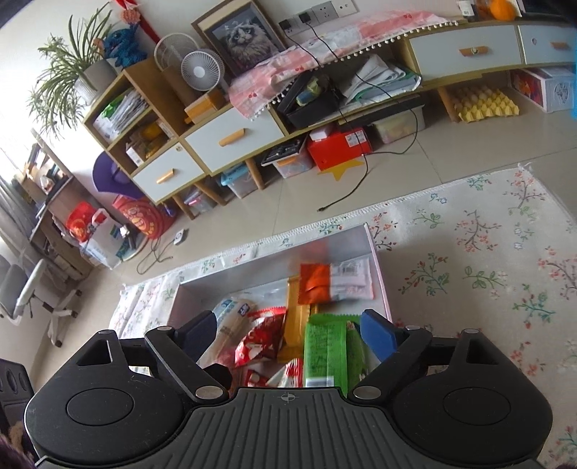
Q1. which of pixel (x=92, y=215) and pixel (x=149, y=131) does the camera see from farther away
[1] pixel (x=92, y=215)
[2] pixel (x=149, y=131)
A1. [1] pixel (x=92, y=215)

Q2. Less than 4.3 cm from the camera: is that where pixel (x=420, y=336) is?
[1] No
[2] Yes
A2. [1] No

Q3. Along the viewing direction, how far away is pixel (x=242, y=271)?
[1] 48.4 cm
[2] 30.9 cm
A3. [2] 30.9 cm

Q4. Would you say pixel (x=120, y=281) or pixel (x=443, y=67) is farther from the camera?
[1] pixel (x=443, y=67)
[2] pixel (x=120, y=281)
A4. [2] pixel (x=120, y=281)

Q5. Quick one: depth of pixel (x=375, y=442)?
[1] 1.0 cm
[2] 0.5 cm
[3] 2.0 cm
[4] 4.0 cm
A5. [4] 4.0 cm

